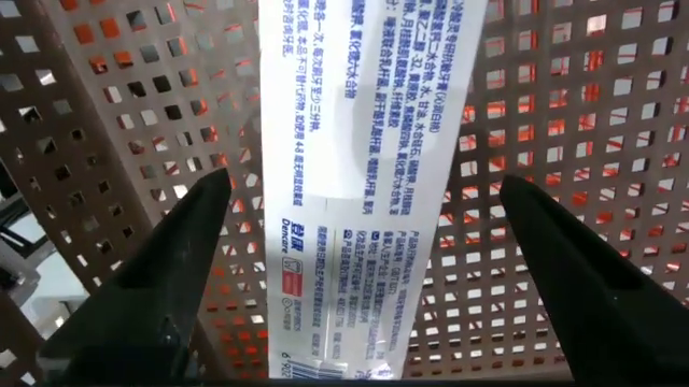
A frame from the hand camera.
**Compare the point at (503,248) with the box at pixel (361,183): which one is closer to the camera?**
box at pixel (361,183)

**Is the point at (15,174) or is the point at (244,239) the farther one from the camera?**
point at (244,239)

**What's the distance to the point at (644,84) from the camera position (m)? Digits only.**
0.128

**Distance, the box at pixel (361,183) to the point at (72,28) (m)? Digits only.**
0.130

